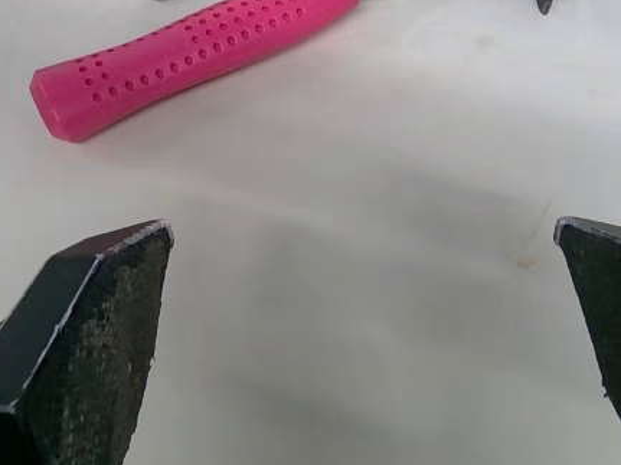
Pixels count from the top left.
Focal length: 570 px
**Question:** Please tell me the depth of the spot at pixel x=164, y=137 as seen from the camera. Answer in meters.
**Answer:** 0.16 meters

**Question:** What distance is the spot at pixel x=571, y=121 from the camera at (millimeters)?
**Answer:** 156 millimeters

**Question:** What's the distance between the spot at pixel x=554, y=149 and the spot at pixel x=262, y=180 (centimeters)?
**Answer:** 8 centimeters

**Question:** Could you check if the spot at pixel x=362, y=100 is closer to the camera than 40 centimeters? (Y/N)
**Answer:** Y

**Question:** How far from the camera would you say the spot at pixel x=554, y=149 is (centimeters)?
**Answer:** 15 centimeters

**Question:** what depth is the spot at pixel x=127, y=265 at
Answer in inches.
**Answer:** 3 inches

